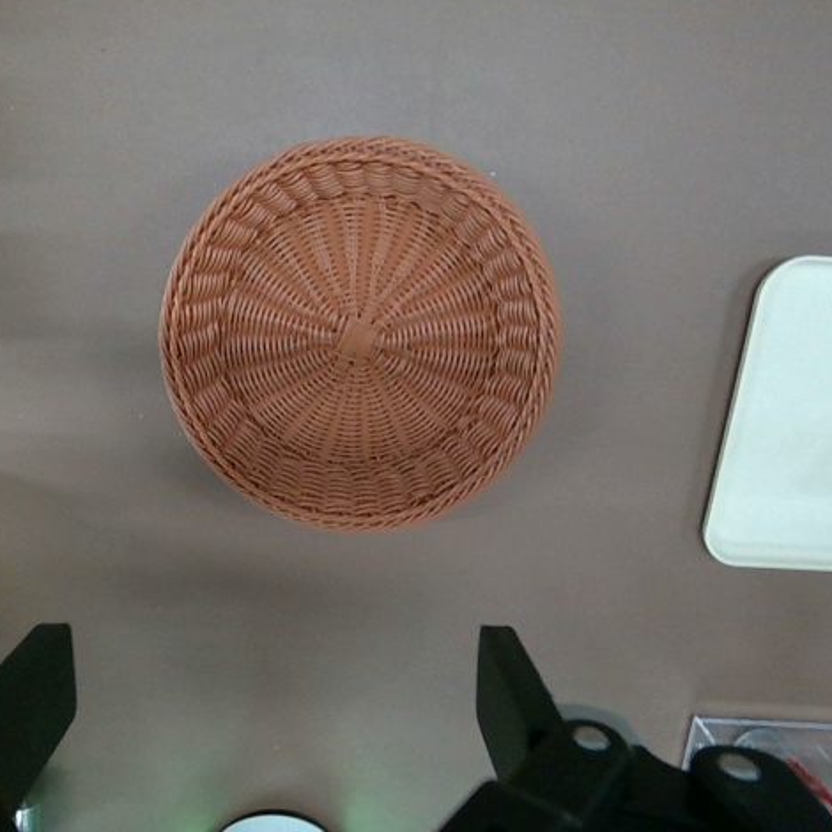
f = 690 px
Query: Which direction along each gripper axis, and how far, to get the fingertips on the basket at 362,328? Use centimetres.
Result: right: 3.8 / up: 5.7 / forward: 39.5
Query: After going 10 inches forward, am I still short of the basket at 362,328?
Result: yep
